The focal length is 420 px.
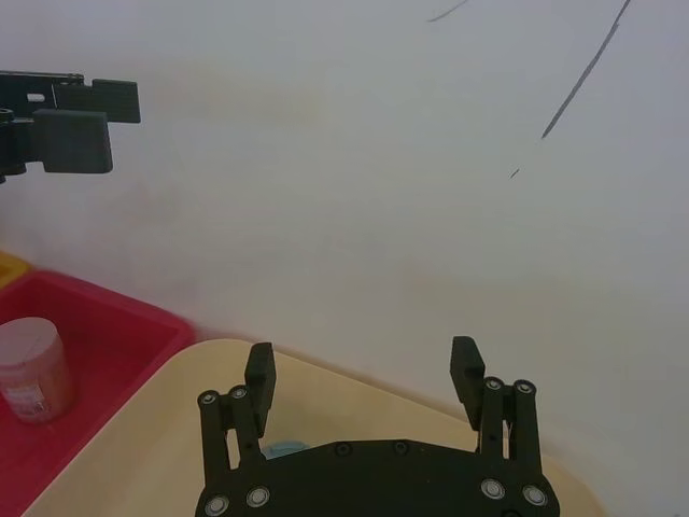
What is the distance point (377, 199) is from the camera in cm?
27.4

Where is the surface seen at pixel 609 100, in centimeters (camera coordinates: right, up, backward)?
(12.7, 7.6, -20.2)

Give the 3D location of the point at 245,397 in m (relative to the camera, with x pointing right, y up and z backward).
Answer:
(-0.034, -0.048, -0.144)

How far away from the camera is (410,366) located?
33.6cm

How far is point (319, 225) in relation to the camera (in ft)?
0.978

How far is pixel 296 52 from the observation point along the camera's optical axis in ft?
0.791

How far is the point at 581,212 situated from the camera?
0.768ft

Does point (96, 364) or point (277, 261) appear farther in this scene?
point (96, 364)

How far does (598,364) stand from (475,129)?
6.92 inches

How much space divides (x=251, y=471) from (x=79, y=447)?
23.5 centimetres

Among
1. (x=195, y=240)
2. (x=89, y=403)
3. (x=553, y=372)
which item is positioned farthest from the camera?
(x=89, y=403)

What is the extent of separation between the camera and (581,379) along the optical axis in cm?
28.6

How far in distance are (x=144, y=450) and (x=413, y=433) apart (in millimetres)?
217

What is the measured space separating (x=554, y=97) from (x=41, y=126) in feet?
0.713

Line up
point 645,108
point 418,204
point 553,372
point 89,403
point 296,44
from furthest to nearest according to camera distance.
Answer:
point 89,403 > point 553,372 > point 418,204 > point 296,44 > point 645,108

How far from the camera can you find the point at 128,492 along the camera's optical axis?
0.319m

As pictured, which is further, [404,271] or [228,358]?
[228,358]

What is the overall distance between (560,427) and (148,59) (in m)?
0.387

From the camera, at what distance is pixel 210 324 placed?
39.0cm

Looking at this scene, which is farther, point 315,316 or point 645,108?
point 315,316

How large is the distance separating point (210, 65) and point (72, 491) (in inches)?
11.14

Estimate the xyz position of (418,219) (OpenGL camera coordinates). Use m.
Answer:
(0.046, 0.025, -0.270)

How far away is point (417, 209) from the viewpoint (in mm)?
267
